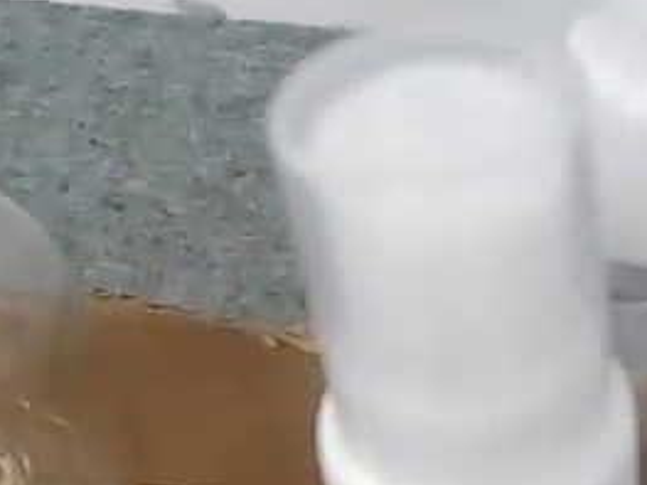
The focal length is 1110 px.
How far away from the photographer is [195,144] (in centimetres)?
31.9

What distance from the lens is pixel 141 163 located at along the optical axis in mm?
315

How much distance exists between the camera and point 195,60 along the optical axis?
0.34 m

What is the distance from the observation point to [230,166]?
1.028 feet

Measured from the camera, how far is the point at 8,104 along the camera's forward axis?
330 mm

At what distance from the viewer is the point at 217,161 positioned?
0.32 meters

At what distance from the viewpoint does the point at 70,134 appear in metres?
0.32
